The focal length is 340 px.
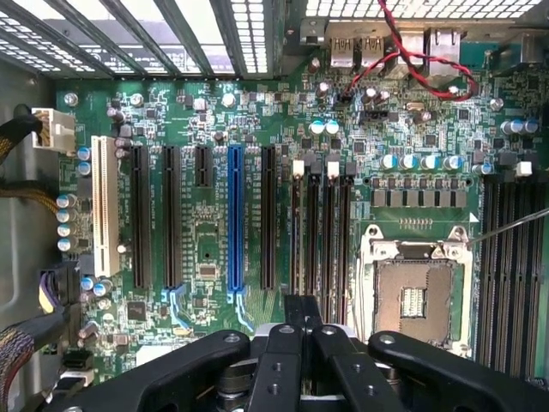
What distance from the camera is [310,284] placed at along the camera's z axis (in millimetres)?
221

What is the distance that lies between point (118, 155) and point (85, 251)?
0.227 feet

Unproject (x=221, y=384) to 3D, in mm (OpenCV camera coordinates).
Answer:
(-15, 51, 98)

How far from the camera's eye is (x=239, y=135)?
217 millimetres

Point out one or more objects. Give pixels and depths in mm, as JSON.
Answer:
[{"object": "processor socket", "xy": [413, 296], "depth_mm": 222}]

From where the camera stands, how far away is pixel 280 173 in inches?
8.61

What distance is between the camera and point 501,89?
8.49 inches

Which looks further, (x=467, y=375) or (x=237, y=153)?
(x=237, y=153)

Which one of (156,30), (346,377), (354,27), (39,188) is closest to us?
(346,377)

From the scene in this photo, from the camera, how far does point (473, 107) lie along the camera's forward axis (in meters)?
0.22

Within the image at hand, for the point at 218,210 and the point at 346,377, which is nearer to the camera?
the point at 346,377

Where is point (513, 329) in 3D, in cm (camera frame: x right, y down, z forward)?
(16.0, 8.0, 22.3)

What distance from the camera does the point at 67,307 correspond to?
20.4 cm

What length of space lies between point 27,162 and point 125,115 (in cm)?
6.4

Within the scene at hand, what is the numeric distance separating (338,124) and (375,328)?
0.442 ft

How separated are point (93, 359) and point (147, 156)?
14.2cm

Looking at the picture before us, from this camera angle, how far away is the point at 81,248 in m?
0.22

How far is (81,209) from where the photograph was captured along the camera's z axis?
21.9cm
